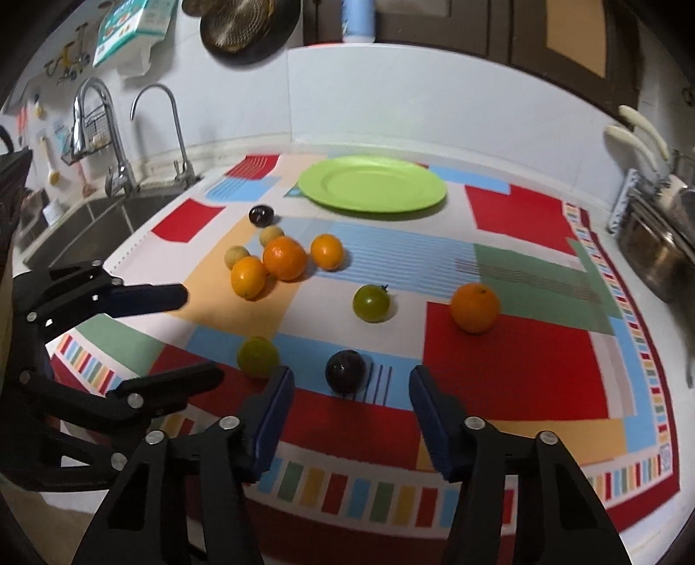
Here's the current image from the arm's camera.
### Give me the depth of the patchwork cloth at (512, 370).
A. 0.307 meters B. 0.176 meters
B.

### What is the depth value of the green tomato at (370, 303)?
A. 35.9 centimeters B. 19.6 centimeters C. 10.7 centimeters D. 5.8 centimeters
B.

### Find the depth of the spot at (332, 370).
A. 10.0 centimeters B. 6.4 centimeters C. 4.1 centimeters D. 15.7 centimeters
D.

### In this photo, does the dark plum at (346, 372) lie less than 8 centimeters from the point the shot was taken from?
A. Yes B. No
B.

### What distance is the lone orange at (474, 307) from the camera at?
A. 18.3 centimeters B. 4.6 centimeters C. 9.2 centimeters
A.

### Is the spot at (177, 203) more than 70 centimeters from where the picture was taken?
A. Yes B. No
B.

